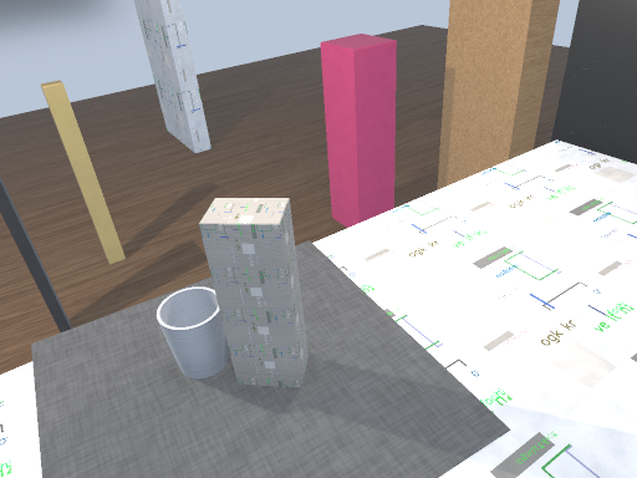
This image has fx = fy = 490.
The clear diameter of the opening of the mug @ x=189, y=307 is 0.064 m.
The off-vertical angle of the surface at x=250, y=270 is 0°.
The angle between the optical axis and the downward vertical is 57°.
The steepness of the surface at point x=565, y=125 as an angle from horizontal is 90°.
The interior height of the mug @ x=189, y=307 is 0.075 m.
